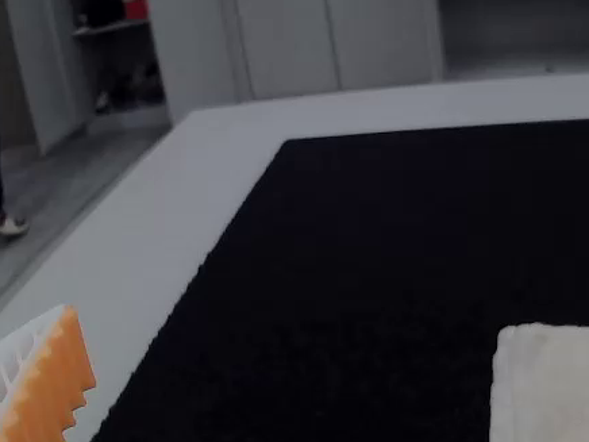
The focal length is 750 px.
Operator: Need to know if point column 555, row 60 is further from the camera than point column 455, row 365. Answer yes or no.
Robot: Yes
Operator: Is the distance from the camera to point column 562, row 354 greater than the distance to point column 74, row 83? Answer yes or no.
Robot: No
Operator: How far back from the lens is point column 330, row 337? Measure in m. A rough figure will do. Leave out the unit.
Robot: 0.5
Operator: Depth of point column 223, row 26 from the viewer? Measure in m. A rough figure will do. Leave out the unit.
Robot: 3.6
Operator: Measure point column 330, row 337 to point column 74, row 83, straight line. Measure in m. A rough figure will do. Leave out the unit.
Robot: 3.7
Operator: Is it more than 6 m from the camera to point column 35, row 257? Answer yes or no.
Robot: No
